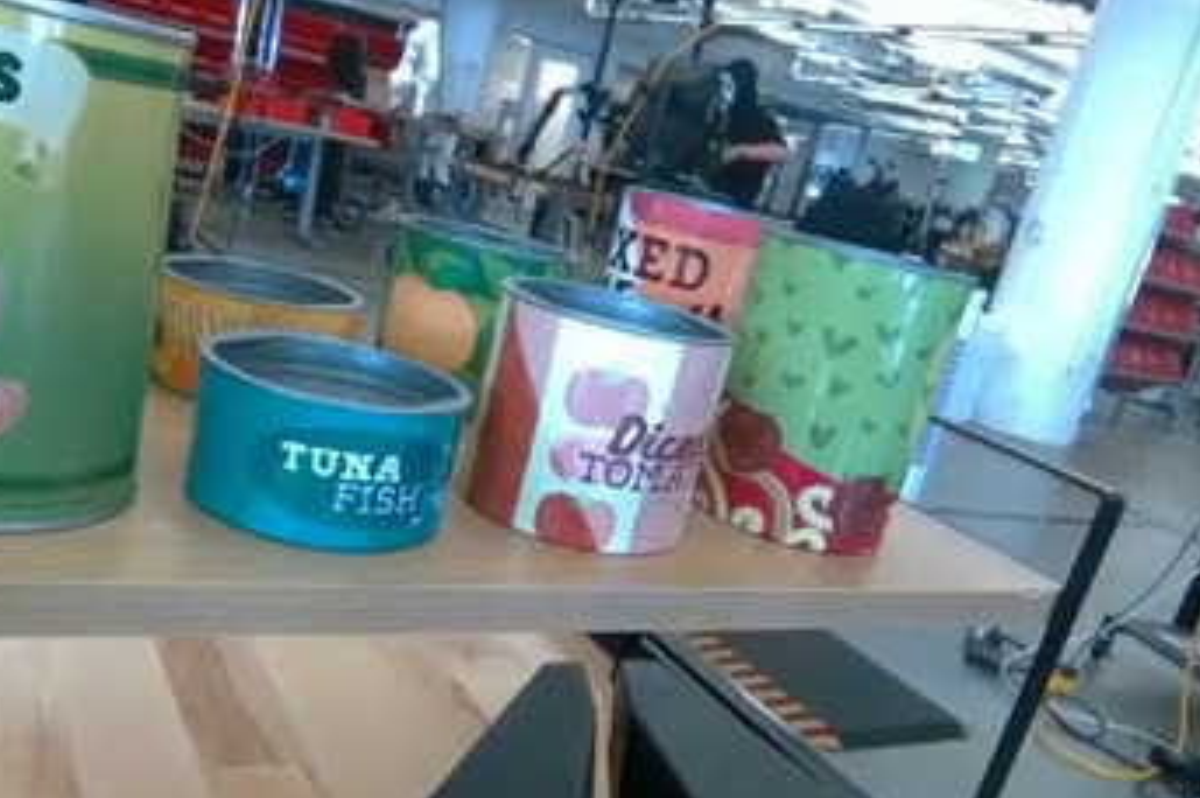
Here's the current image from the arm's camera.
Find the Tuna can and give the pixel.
<323, 439>
